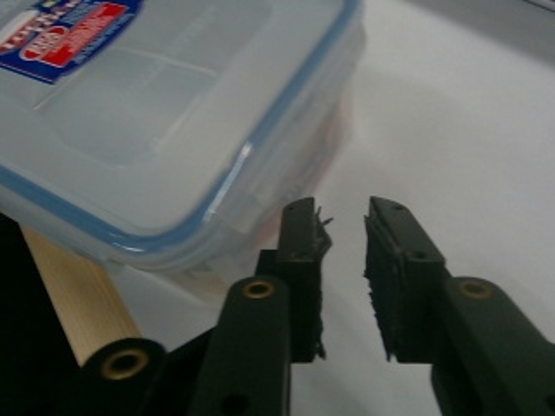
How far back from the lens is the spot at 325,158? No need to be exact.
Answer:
It's about 0.18 m away.
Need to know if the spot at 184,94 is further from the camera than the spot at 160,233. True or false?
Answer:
true
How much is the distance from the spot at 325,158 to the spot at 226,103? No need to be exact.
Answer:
I'd say 0.08 m.
